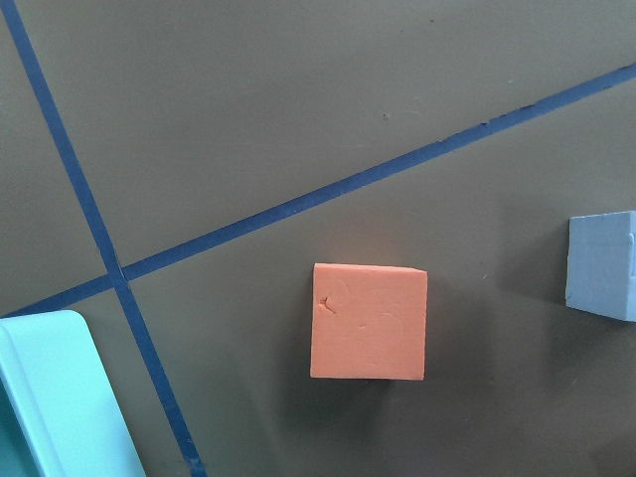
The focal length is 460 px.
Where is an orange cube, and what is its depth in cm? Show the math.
Location: (370, 307)
Edges: (367, 378), (371, 265)
Span in pixels = √((371 − 367)² + (378 − 265)²) = 113 px
True span ≈ 6.1 cm
Distance = focal length × true span ÷ span in pixels = 460 × 6.1 ÷ 113 = 24.8 cm
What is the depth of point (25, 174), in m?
0.31
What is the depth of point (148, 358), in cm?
31.0
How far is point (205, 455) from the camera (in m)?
0.31
